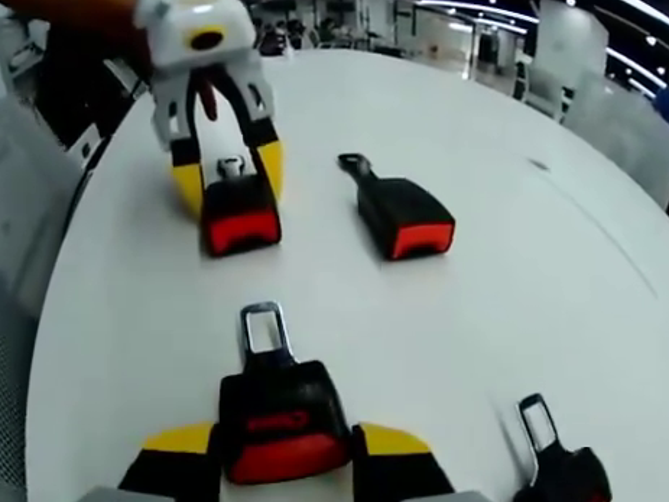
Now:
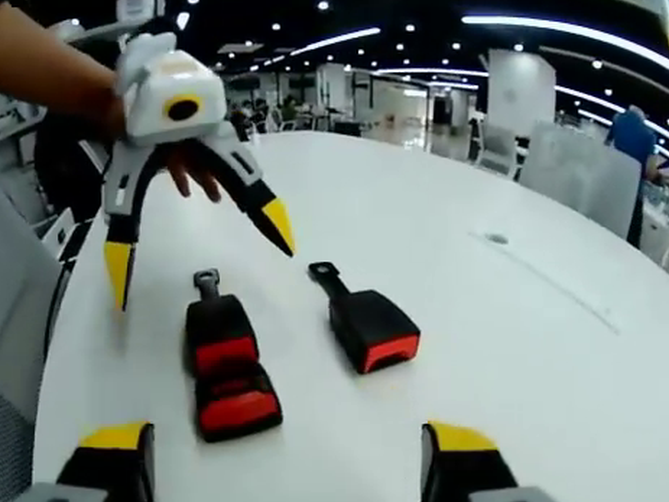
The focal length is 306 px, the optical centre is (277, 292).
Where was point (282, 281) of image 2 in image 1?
[310, 170]
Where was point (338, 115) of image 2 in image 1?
[379, 39]
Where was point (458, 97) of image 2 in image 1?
[505, 38]
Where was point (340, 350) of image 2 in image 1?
[367, 234]
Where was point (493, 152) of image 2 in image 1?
[538, 96]
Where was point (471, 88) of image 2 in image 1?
[519, 32]
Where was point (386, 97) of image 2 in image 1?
[430, 27]
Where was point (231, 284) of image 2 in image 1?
hidden
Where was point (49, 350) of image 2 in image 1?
[64, 244]
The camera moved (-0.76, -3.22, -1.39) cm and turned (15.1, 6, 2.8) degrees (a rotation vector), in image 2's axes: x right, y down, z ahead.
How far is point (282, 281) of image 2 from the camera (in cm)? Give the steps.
Same point in image 1: (310, 170)
Lens distortion: too large to triangulate
Estimated depth ~ 31.5 cm
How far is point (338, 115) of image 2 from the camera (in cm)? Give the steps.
Same point in image 1: (379, 39)
Lens distortion: too large to triangulate
Estimated depth ~ 527.9 cm
